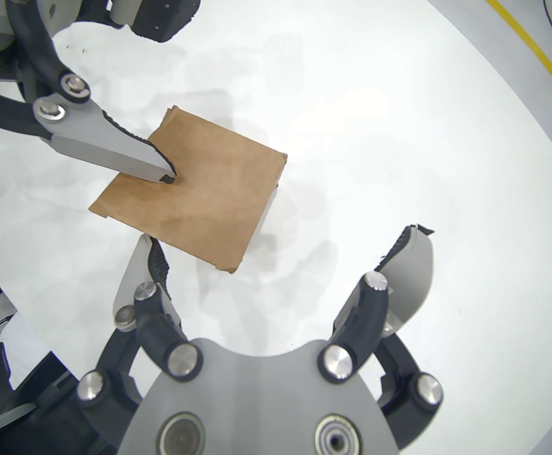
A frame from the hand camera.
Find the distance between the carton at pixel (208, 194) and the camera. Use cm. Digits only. 11.5
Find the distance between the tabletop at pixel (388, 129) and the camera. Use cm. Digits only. 21.4
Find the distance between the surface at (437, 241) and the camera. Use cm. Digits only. 21.1
